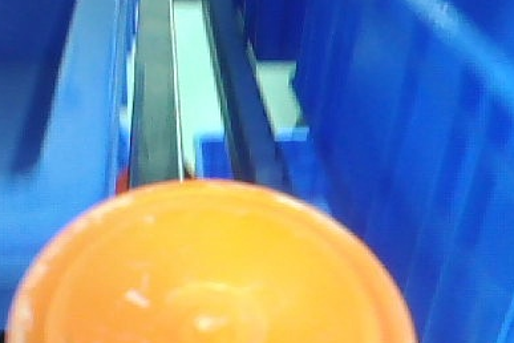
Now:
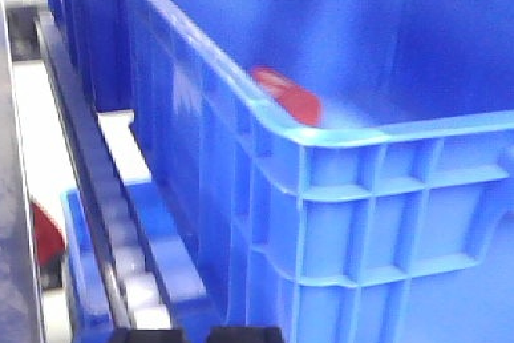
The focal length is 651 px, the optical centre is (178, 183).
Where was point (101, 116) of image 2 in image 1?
[259, 65]
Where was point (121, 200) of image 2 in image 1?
[275, 161]
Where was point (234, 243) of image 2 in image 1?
[422, 242]
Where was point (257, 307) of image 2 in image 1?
[440, 319]
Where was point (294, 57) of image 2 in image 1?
[491, 23]
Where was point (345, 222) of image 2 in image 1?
out of view
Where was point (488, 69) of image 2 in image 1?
out of view
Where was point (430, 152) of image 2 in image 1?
out of view
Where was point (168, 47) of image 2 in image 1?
out of view
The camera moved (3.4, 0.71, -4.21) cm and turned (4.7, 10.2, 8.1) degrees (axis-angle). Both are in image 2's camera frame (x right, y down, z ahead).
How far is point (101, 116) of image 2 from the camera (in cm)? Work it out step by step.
Same point in image 1: (259, 65)
Lens distortion: small
Corrected for the turn = (259, 65) rotated by (-4.7, -10.2, -8.1) degrees = (129, 118)
Parallax in x = 129 - 101 = 28 px
Pixels from centre = 129 - 178 = -49 px
Depth = (focal length * move right - pixels from centre * move ahead) / parallax = (651 * 3.4 - (-49) * (-4.21)) / 28 = (2213.4 - 206.29) / 28 = 2007.11 / 28 = 71.7 cm
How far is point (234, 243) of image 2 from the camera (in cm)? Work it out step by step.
Same point in image 1: (422, 242)
Lens distortion: small
Corrected for the turn = (422, 242) rotated by (-4.7, -10.2, -8.1) degrees = (308, 266)
Parallax in x = 308 - 234 = 74 px
Pixels from centre = 308 - 178 = 130 px
Depth = (focal length * move right - pixels from centre * move ahead) / parallax = (651 * 3.4 - 130 * (-4.21)) / 74 = (2213.4 - (-547.3)) / 74 = 2760.7 / 74 = 37.3 cm
